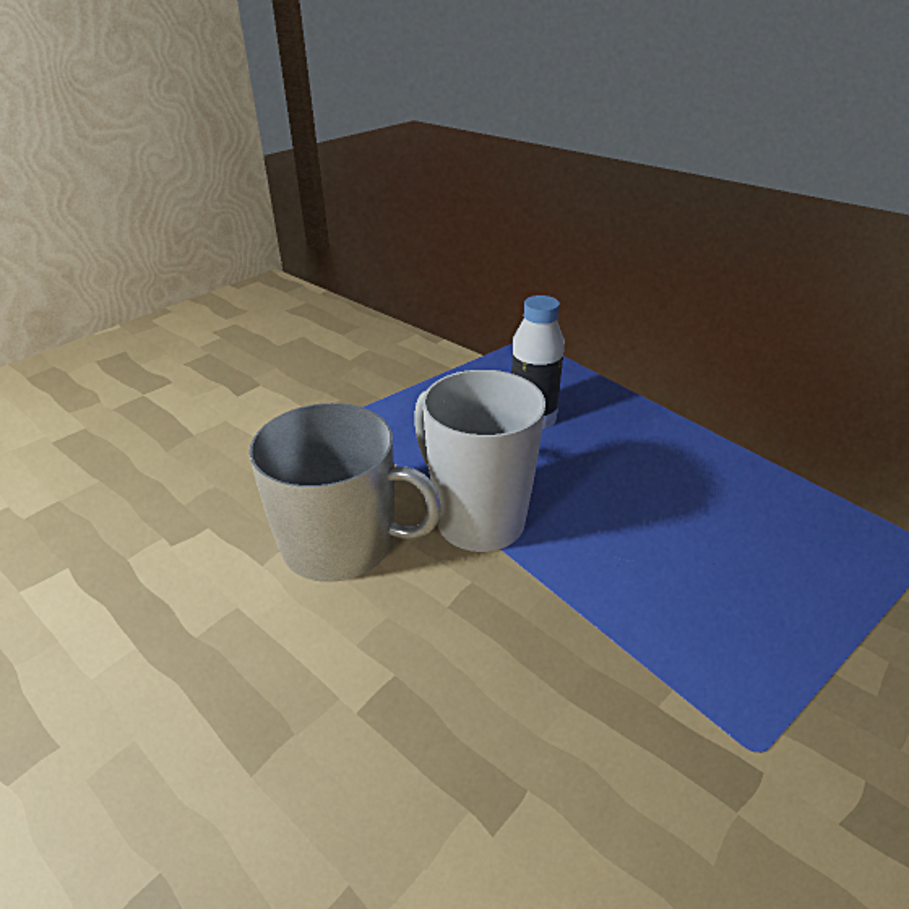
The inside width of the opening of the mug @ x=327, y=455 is 9.5 cm.
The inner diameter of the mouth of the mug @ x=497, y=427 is 8.2 cm.
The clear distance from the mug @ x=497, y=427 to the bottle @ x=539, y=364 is 9.4 cm.
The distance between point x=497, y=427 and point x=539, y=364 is 9.8 cm.
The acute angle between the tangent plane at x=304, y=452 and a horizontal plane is 87 deg.
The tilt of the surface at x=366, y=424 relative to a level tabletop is 89 deg.
